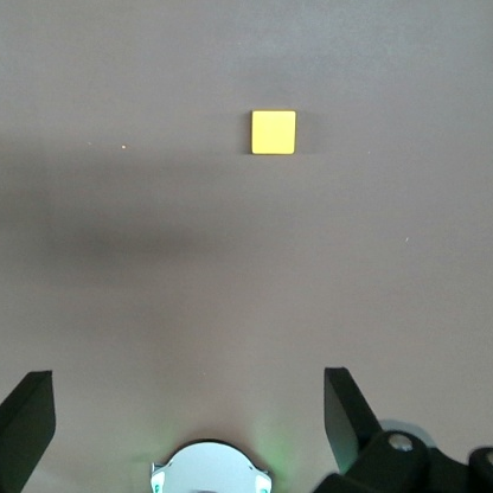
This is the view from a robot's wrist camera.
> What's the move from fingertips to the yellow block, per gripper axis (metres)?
right: 0.077, up: 0.114, forward: 0.392
